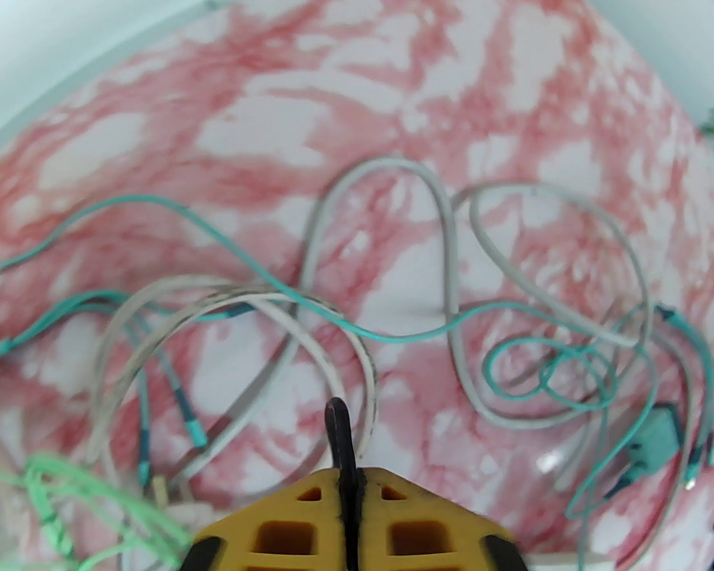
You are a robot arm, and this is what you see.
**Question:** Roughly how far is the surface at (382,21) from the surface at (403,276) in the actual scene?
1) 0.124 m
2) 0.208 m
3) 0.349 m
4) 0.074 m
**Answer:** 2)

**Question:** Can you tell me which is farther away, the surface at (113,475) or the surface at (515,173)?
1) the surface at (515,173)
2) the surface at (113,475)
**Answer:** 1)

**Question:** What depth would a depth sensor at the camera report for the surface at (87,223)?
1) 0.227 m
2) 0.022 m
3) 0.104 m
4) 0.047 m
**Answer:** 1)

